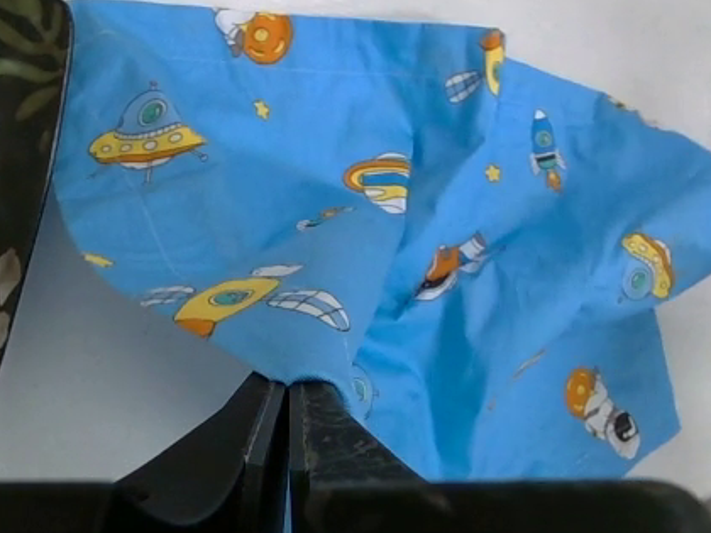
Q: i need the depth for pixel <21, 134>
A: 29.0 cm.
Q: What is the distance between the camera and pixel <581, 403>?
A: 47.0 cm.
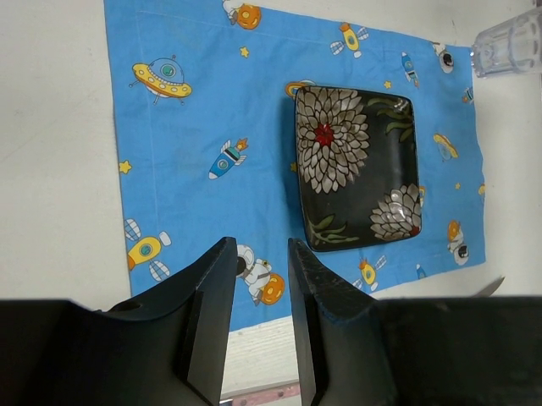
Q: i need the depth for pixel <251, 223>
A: 36.8 cm.
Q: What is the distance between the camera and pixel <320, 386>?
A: 7.1 cm.
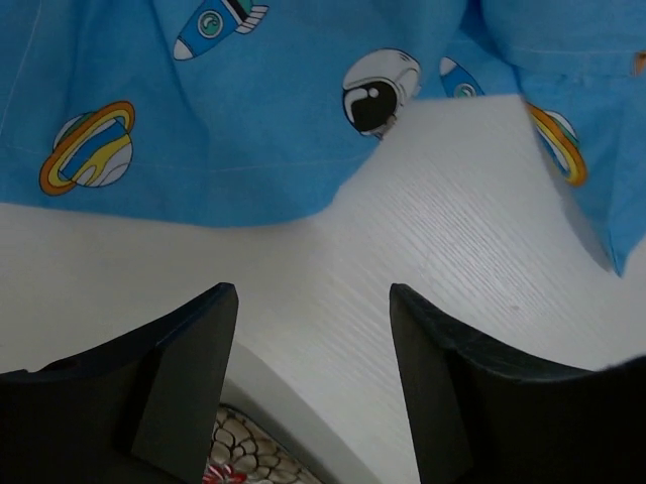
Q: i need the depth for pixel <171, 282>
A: 21.6 cm.
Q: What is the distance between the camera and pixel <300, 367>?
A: 22.8 cm.
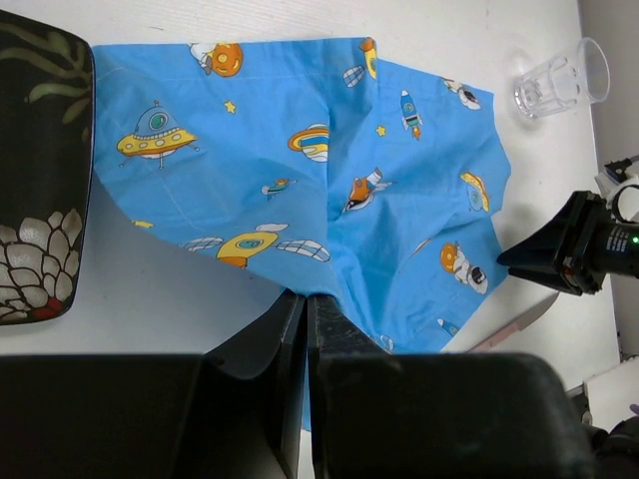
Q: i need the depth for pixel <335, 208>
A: 36.4 cm.
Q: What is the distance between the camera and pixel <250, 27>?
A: 35.2 cm.
